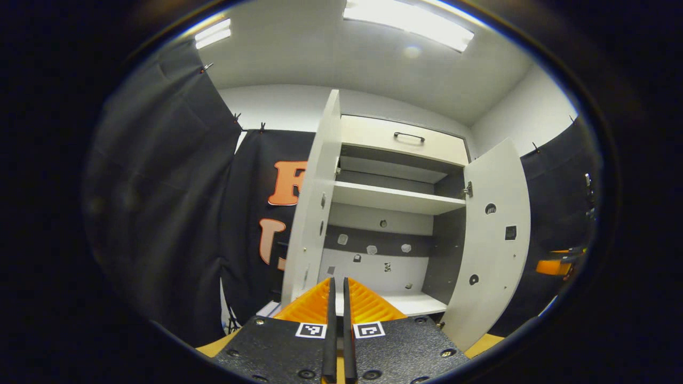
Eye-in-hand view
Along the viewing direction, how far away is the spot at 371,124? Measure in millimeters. 390
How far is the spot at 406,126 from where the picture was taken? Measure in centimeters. 38.7
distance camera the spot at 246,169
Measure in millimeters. 761
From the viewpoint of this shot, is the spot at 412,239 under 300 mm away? No.
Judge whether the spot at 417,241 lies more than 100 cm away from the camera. No.
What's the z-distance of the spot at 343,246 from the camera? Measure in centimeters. 51.0
